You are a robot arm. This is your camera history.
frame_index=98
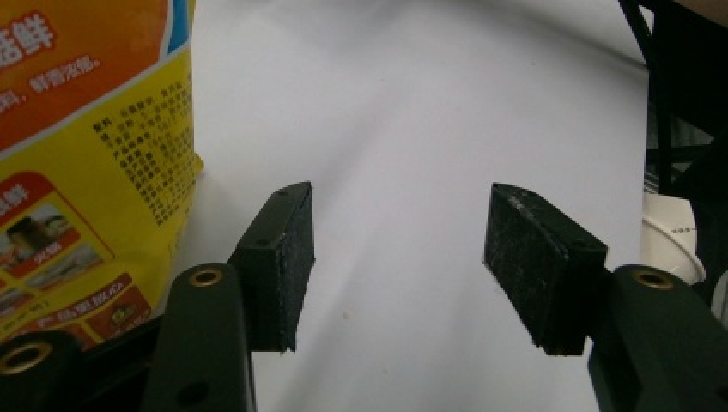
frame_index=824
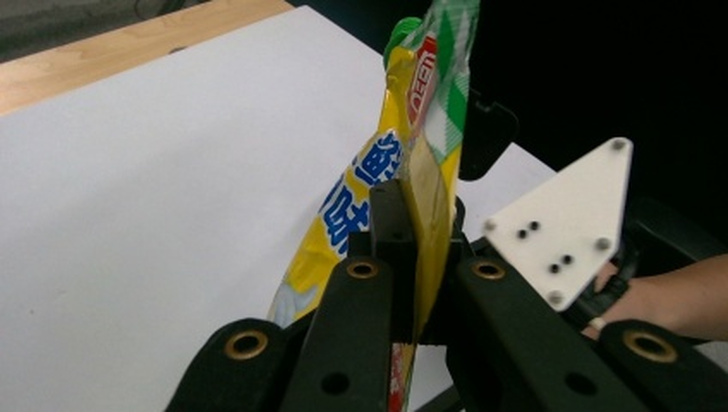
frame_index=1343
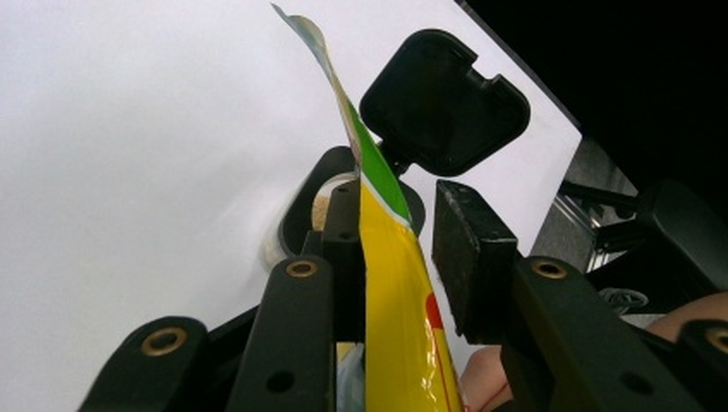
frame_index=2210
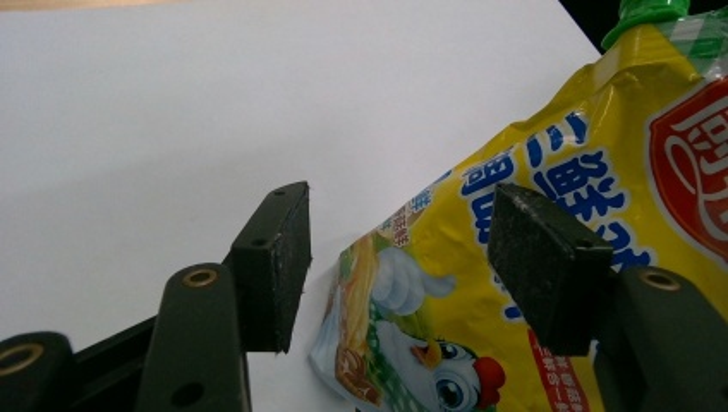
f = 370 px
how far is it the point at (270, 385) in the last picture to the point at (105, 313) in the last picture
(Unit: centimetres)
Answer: roughly 8.4 centimetres
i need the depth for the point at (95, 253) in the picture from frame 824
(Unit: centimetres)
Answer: About 27.5 centimetres.
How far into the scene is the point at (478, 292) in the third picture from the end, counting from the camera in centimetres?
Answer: 6.8 centimetres.
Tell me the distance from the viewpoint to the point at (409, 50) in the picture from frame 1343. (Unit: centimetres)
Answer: Around 17.2 centimetres.
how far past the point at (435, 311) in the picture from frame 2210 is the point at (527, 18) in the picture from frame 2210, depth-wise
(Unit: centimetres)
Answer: About 33.9 centimetres further away.
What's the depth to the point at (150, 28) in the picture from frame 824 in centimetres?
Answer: About 47.4 centimetres from the camera.
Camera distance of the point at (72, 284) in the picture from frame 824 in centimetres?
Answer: Approximately 25.8 centimetres.
